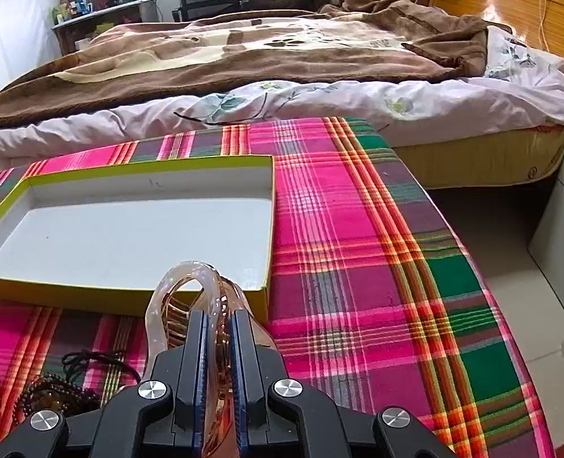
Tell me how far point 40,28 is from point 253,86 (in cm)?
220.0

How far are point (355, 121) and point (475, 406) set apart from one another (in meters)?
0.363

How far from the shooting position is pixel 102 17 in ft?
6.628

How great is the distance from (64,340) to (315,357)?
167 mm

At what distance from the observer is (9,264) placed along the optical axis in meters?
0.247

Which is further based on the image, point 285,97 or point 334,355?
point 285,97

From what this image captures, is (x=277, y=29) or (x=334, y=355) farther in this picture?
(x=277, y=29)

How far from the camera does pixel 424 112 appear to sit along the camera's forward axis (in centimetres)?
67.8

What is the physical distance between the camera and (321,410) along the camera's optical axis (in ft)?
0.222

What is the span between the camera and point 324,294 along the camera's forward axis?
0.228 metres

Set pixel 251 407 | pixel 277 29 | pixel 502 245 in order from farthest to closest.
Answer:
pixel 277 29 > pixel 502 245 > pixel 251 407

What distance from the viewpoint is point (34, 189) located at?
31.4 centimetres

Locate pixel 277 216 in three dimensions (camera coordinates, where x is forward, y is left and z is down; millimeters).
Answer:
(291, 4, -11)

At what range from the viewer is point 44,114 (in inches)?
25.79

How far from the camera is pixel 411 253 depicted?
254mm

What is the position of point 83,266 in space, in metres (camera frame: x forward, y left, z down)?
(0.246, 0.158, 0.030)

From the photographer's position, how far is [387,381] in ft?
0.586

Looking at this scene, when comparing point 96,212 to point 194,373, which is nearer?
point 194,373

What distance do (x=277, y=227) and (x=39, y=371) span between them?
20.9cm

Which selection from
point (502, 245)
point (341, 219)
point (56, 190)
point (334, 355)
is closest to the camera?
point (334, 355)

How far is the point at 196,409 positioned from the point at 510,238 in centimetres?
118.3

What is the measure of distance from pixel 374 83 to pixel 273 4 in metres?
1.802

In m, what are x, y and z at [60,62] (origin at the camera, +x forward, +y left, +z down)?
(0.905, 0.720, -0.582)
